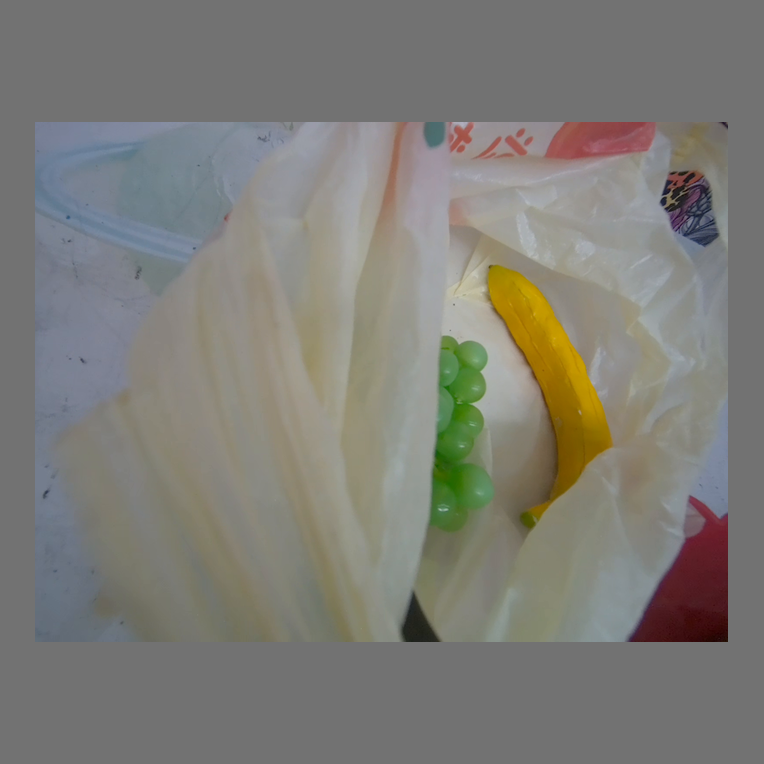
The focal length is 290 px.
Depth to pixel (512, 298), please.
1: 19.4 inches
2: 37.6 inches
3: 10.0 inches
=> 3
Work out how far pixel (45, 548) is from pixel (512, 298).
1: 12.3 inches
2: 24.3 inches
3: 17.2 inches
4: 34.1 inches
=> 1
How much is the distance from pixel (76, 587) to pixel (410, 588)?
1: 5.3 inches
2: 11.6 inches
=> 1
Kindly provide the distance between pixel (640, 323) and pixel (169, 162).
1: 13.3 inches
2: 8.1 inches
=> 1
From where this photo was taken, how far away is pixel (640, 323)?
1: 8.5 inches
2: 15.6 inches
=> 1
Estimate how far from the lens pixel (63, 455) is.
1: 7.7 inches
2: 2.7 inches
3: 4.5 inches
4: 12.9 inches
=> 3
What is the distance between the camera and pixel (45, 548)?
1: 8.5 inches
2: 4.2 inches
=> 2
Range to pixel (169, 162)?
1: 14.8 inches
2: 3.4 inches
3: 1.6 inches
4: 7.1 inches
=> 4
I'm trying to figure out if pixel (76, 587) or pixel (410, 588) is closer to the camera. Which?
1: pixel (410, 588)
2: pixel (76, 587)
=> 1
